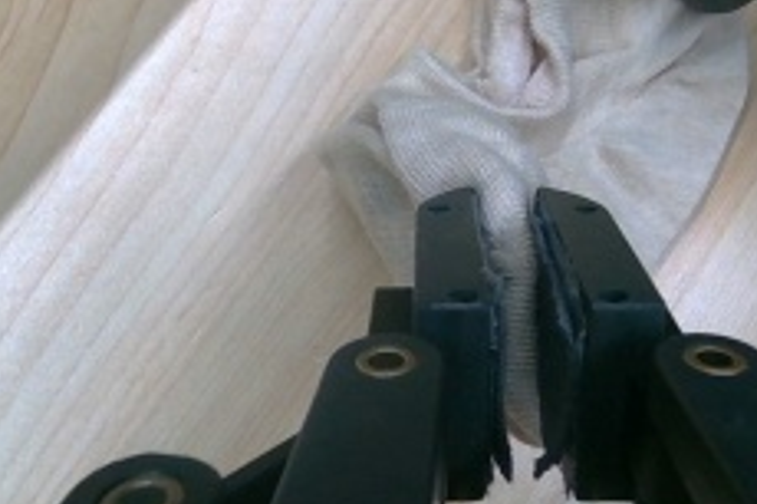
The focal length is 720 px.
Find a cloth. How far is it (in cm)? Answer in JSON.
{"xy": [590, 107], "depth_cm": 18.5}
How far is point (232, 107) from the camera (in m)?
0.182
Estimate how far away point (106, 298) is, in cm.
16.9
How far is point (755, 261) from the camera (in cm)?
19.3
